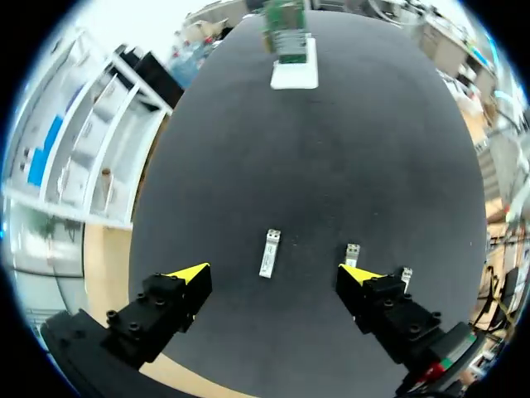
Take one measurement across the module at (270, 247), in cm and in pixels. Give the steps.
Actual size ~ 5.7 cm
Edges: (265, 277), (274, 229)
Apparent size = sqrt((274 - 265)**2 + (277 - 229)**2) = 49 px
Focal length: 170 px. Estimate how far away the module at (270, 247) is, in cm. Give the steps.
Distance = focal length * actual size / apparent size = 170 * 5.7 / 49 = 19.8 cm
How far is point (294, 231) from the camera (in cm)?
19.8
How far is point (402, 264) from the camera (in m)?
0.16
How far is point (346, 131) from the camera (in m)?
0.22
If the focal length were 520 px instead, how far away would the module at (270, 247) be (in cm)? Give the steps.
Distance = focal length * actual size / apparent size = 520 * 5.7 / 49 = 60.5 cm
